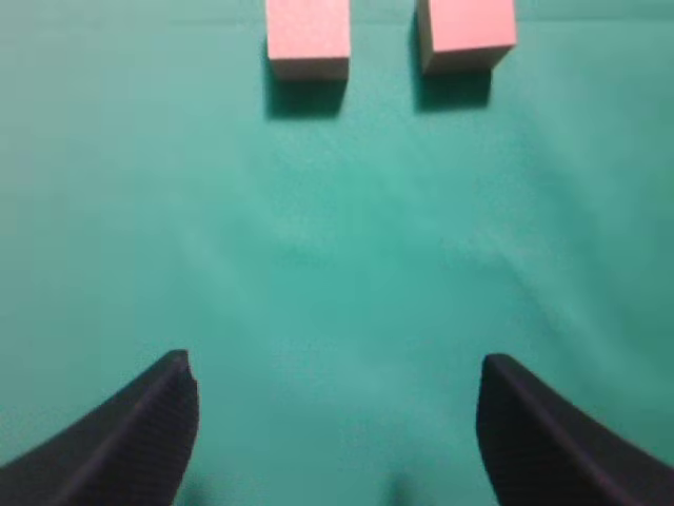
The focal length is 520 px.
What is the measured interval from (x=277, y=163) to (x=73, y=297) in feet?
0.33

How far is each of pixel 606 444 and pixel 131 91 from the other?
20.8 centimetres

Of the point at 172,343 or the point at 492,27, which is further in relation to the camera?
the point at 172,343

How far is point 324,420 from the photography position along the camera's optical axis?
0.22 m

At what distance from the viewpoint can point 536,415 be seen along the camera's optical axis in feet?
0.29

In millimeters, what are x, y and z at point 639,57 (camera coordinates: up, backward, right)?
(72, -214, 123)

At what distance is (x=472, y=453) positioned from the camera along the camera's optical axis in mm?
217

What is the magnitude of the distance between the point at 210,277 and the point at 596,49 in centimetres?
18.5

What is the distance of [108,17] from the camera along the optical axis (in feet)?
0.71

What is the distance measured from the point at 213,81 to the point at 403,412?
159 millimetres

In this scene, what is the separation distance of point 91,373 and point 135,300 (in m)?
0.04

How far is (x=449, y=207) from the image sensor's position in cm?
21.5

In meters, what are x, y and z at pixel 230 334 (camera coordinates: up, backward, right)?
(-0.042, -0.217, -0.046)

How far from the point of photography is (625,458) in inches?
3.01

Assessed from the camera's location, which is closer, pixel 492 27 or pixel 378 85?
pixel 492 27

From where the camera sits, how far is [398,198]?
21.5cm

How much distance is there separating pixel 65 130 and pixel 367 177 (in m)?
0.13

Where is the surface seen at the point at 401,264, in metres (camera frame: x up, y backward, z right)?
(-0.013, -0.216, 0.026)

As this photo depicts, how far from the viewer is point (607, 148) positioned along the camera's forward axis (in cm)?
21.4

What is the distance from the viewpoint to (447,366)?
0.709 feet

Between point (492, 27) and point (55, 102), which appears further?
point (55, 102)
